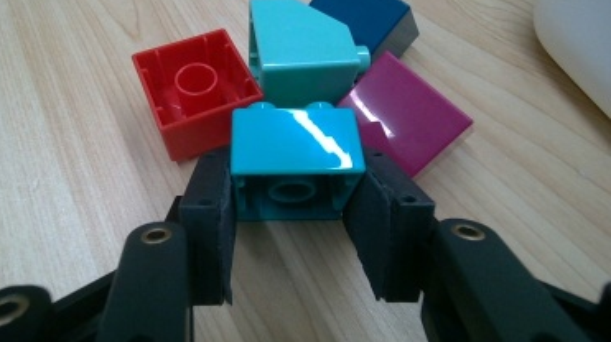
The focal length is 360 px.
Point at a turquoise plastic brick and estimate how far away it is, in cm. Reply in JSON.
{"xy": [297, 157], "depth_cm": 7.3}
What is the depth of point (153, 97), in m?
0.10
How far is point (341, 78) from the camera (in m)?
0.10
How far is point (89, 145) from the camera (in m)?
0.12
